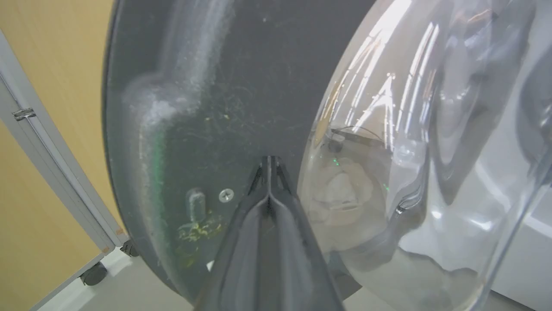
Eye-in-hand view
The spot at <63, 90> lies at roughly 48.0 cm from the camera.
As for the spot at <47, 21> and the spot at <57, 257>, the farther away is the spot at <57, 257>.
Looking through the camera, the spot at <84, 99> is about 51.8 cm away.
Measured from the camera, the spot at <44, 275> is 52.2 cm away.
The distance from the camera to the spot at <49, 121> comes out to 47.2 cm.
